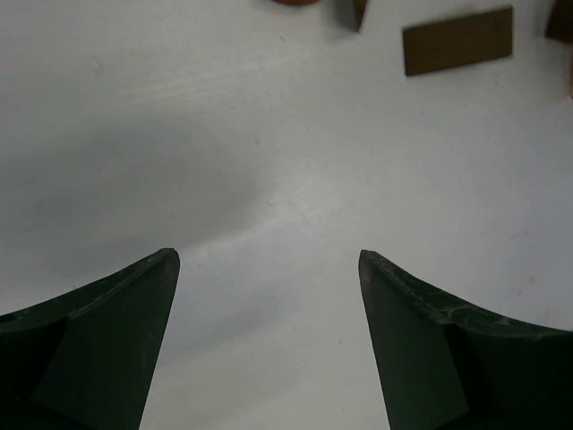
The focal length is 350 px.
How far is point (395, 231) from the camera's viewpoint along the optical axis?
0.828 feet

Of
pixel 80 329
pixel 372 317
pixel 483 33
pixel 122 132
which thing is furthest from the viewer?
pixel 483 33

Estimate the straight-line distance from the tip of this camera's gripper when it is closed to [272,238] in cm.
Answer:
7.6

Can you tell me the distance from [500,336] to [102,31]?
0.659 feet

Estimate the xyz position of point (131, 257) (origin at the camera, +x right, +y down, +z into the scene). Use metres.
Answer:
(-0.085, 0.023, 0.201)

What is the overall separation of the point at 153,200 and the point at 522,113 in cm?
27.0

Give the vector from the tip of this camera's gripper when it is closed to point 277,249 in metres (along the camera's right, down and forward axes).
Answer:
(0.004, 0.003, 0.078)

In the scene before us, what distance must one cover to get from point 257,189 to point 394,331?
0.428 feet

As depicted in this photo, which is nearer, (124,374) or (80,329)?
(80,329)

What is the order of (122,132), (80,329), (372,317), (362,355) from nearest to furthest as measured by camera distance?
1. (80,329)
2. (372,317)
3. (122,132)
4. (362,355)

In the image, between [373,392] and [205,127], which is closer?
[205,127]

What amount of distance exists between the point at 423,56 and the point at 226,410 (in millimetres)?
271

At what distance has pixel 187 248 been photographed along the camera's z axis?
210 millimetres

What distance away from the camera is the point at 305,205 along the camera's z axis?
22.6 centimetres

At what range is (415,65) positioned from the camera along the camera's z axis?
220 mm

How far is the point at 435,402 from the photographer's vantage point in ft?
0.251

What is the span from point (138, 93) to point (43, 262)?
10.4cm

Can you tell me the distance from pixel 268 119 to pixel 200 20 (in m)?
0.062

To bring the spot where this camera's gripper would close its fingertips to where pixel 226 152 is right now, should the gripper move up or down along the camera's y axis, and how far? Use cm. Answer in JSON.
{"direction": "up", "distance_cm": 5.5}

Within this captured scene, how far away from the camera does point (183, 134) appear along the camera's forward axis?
0.635 ft

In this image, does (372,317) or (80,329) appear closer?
(80,329)

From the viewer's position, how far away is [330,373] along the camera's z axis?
10.49 inches

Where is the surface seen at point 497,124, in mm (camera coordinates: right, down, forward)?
(160, -69, 256)

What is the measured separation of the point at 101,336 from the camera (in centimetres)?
8.9

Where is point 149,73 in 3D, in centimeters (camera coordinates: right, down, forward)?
(-6.8, -7.5, 18.1)

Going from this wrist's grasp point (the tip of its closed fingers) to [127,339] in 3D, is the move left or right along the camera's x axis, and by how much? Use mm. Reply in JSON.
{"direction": "left", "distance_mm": 40}

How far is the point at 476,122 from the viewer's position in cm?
25.0
